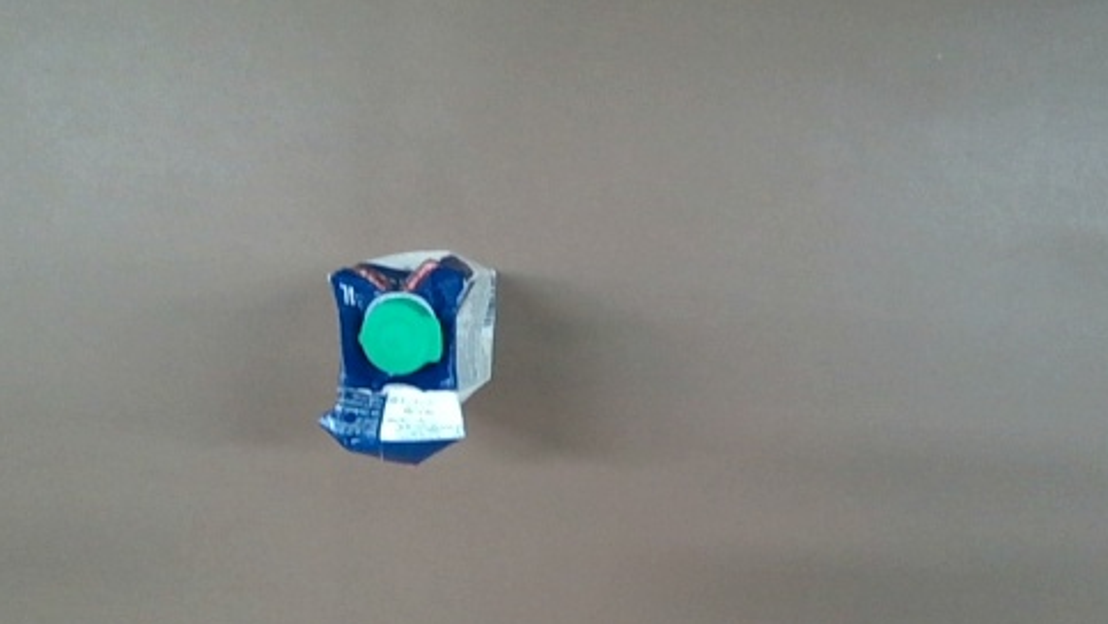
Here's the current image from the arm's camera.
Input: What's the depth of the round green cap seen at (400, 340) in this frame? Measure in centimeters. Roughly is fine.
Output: 38 cm.
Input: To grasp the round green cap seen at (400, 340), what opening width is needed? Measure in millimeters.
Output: I'd say 34 mm.
